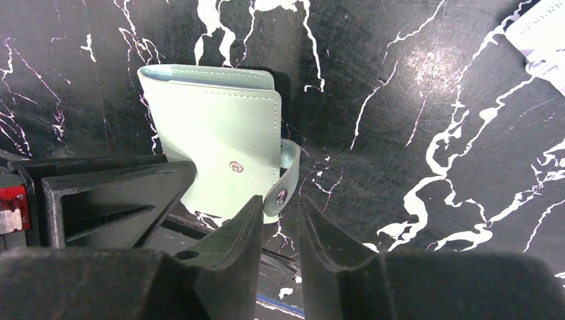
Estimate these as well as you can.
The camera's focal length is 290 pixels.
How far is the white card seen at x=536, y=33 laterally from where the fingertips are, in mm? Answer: Maybe 96 mm right.
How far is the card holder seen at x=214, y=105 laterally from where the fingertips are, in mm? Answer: Maybe 33 mm left.
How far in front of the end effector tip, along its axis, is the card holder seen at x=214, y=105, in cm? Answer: 3.8 cm or so.
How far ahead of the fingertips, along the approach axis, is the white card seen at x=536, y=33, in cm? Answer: The white card seen at x=536, y=33 is 2.2 cm ahead.
